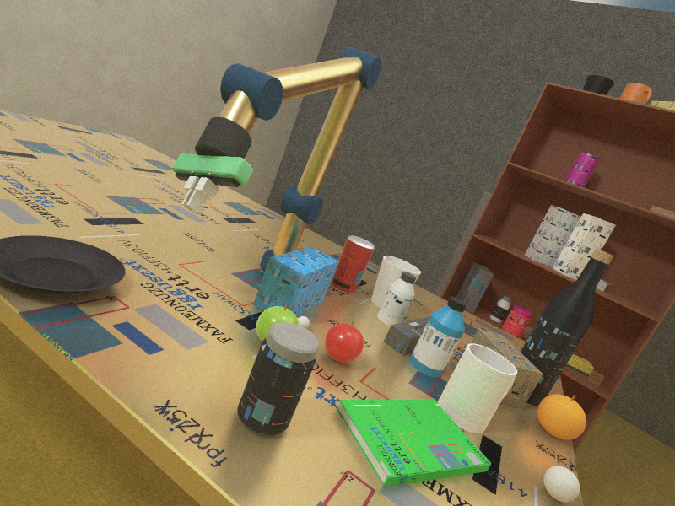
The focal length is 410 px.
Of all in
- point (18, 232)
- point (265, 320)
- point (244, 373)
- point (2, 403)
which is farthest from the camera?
point (2, 403)

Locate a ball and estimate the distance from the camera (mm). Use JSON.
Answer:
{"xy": [561, 484], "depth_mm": 504}

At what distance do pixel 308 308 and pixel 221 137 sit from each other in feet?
1.16

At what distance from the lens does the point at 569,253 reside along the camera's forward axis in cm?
140.0

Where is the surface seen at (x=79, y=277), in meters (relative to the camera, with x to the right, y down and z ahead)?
(-0.358, 0.035, 0.571)

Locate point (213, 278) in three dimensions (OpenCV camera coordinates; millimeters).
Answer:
(-223, 46, 742)

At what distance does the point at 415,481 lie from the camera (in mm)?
453

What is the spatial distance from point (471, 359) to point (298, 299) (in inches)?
11.27

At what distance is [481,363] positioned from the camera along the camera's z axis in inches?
22.55

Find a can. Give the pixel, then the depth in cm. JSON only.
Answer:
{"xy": [352, 265], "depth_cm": 90.6}

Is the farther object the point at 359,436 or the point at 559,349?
the point at 559,349

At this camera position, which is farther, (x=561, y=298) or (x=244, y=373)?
(x=561, y=298)

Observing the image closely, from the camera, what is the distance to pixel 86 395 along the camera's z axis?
0.42m

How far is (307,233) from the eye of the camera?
4.345 ft

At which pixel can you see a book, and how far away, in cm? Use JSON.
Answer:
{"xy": [410, 440], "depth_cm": 49.7}

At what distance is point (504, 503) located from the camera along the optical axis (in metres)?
0.47

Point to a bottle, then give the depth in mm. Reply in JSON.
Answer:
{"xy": [440, 339], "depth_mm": 690}

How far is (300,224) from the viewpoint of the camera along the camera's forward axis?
84.7 cm

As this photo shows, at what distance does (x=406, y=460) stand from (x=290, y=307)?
0.30m

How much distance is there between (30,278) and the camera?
526 mm

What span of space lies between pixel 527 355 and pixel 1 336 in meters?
1.58
